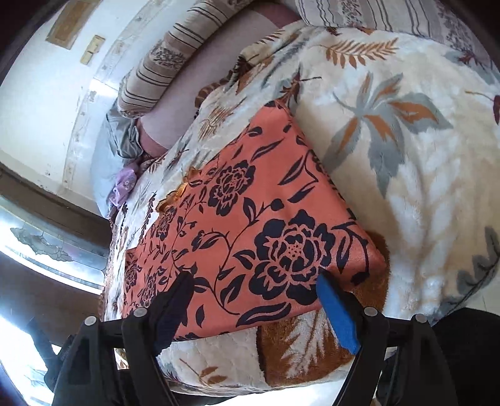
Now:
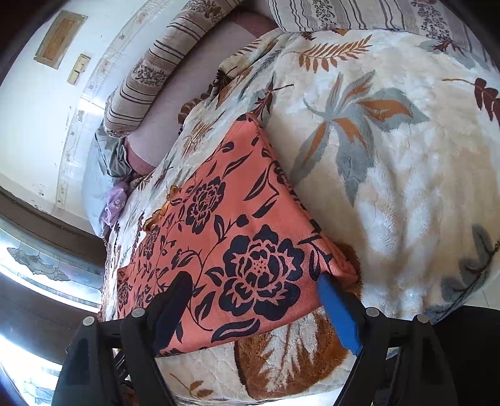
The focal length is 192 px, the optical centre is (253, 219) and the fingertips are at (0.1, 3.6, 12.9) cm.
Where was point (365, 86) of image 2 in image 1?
[394, 87]
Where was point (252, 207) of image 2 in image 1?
[287, 192]
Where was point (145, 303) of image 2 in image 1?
[157, 285]
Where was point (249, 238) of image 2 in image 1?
[285, 222]
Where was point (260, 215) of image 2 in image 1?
[297, 201]
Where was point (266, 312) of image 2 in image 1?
[298, 296]
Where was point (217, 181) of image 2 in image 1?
[244, 164]
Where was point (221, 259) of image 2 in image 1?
[252, 242]
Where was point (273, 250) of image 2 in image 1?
[309, 234]
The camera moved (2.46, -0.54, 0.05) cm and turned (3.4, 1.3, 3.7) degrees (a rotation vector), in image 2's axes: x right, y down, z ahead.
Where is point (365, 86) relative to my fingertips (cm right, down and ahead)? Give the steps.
In image 1: (394, 87)
Lens distortion: too large to triangulate
Depth by eye ≈ 13.9 cm
Right of the camera ≈ 11.7 cm
Down from the camera ≈ -14.0 cm
From the fingertips = (right, down, depth) - fingertips = (11.7, -14.0, 13.9) - (0.1, 3.6, 12.9) = (11.6, -17.6, 1.0) cm
Between the fingers? no
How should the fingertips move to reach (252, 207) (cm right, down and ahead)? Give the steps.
In image 1: (287, 192)
Lens distortion: small
With the camera's turn undone = (287, 192) rotated by (-3.4, -1.3, -3.7) degrees = (281, 202)
Shift in x = 281 - 252 = 29 px
Pixels from centre = 281 - 253 = 28 px
Depth = (focal length · move right - pixels from centre · move ahead) / shift = (192 · 2.46 - 28 · 0.05) / 29 = (472.32 - 1.4) / 29 = 470.92 / 29 = 16.2 cm
Right of the camera = (x - centre x) · depth / focal length = (252 - 253) · 16.2 / 192 = -0.1 cm
Down from the camera = (y - centre y) · depth / focal length = (207 - 219) · 16.2 / 192 = -1.0 cm
From the fingertips = (right, down, depth) - fingertips = (-0.1, -1.0, 16.2) - (0.1, 3.6, 12.9) = (-0.2, -4.6, 3.3) cm
Between the fingers? no
